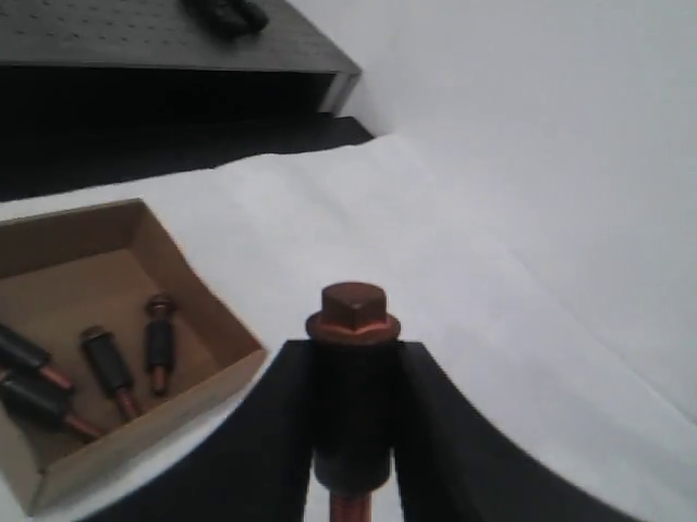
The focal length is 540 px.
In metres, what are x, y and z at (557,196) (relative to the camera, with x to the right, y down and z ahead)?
(0.267, -0.053, 0.696)

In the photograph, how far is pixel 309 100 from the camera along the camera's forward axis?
0.736 metres

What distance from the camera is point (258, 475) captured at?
6.8cm

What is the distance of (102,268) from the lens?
1.236 ft

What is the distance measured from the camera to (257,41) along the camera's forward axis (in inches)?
24.29

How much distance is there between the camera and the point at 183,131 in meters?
0.535

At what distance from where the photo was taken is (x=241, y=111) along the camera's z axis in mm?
615

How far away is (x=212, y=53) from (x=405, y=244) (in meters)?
0.285

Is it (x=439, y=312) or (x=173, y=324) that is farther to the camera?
(x=439, y=312)

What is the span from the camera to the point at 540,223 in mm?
717

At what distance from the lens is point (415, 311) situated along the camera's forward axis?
0.534 m

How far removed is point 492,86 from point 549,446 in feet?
1.447

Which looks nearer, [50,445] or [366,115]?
[50,445]

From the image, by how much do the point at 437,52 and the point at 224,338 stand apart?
1.730ft

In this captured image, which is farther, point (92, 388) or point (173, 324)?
point (173, 324)

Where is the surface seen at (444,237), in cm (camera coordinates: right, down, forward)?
(11.8, 0.0, 66.3)

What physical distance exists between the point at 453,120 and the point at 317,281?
1.226ft
